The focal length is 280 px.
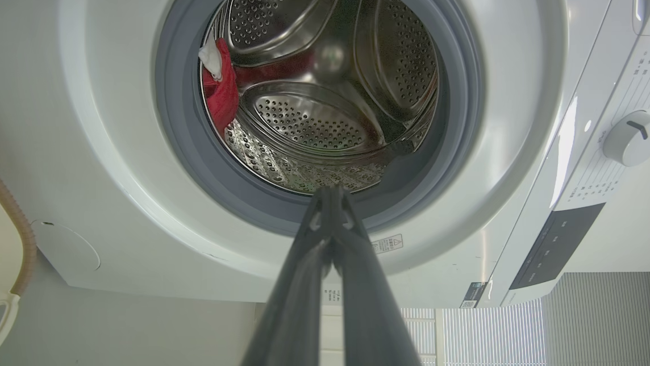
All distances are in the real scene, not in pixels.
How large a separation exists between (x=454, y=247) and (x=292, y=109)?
50.0cm

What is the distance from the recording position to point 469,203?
340 mm

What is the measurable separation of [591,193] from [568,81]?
0.165 metres

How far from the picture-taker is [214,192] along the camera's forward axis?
36.2 cm

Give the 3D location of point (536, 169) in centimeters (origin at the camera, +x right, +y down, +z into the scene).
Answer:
(23.1, -1.4, 29.3)

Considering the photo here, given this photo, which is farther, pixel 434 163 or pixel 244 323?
pixel 244 323

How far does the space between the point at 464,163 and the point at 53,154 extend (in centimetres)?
48.0

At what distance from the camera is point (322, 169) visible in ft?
2.396

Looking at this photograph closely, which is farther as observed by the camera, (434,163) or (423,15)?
(434,163)

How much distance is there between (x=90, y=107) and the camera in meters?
0.303

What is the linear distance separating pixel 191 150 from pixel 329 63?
406 millimetres

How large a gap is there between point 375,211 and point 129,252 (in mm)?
360

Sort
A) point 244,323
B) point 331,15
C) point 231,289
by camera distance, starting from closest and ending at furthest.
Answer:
point 231,289, point 331,15, point 244,323

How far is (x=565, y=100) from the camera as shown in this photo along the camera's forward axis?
251mm

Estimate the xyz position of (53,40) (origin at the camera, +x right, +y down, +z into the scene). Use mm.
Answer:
(-255, -134, 255)

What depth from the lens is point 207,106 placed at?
0.396 metres

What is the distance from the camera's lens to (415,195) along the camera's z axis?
13.44 inches

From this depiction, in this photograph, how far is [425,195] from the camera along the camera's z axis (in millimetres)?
339

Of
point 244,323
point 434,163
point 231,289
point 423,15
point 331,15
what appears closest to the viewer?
point 423,15

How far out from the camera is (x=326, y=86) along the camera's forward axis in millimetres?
656

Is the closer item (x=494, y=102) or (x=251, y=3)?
(x=494, y=102)

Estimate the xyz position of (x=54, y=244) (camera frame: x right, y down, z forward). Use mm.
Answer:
(-409, 93, 425)

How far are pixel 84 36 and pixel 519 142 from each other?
1.485ft
